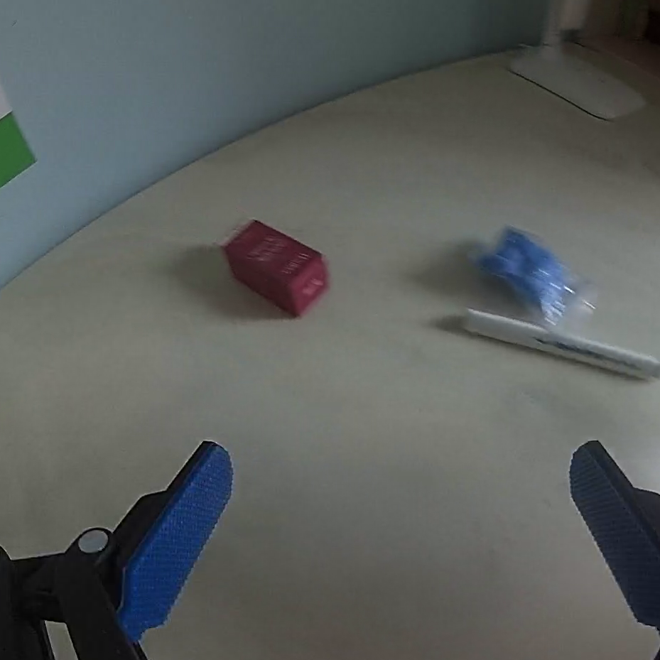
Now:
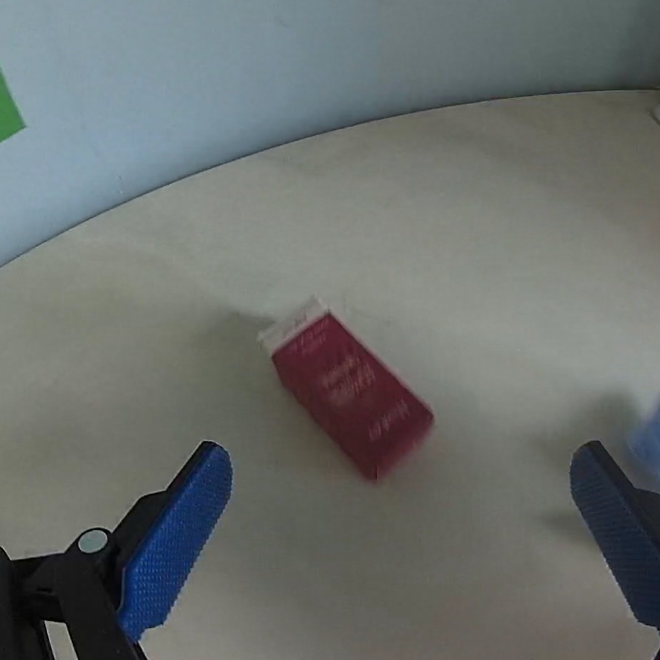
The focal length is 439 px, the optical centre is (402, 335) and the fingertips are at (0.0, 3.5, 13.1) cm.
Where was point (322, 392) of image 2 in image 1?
[253, 258]
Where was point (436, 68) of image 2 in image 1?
[320, 73]
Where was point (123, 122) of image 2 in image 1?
[103, 151]
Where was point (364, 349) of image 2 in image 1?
[278, 232]
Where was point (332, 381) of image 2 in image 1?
[259, 252]
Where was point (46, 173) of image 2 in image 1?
[49, 197]
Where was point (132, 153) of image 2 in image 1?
[113, 173]
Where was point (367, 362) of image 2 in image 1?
[280, 238]
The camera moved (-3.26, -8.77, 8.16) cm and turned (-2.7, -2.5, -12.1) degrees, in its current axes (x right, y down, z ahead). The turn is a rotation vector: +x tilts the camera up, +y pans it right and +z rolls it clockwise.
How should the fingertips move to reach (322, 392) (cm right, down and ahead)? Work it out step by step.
Same point in image 1: (253, 258)
Lens distortion: small
Without the rotation = (253, 258) rotated by (2.7, 2.5, 12.1) degrees = (294, 210)
Shift in y = 210 - 392 = -182 px
Pixels from centre = 210 - 335 = -125 px
Depth = (focal length * move down - pixels from centre * move ahead) / shift = (439 * (-8.77) - (-125) * 8.16) / (-182) = (-3850.03 - (-1020)) / (-182) = -2830.03 / (-182) = 15.5 cm
Right of the camera = (x - centre x) * depth / focal length = (322 - 402) * 15.5 / 439 = -2.8 cm
Down from the camera = (y - centre y) * depth / focal length = (392 - 335) * 15.5 / 439 = 2.0 cm
From the fingertips = (right, down, depth) - fingertips = (-2.8, 2.0, 15.5) - (0.0, 3.5, 13.1) = (-2.8, -1.5, 2.4) cm
Is that point where the fingertips would close? no
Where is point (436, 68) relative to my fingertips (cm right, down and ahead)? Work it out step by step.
Same point in image 1: (320, 73)
Lens distortion: too large to triangulate
Estimated depth ~ 26.8 cm
Right of the camera ~ 2.4 cm
Down from the camera ~ -18.9 cm
From the fingertips = (right, down, depth) - fingertips = (2.4, -18.9, 26.8) - (0.0, 3.5, 13.1) = (2.4, -22.4, 13.7) cm
Is that point where the fingertips would close? no
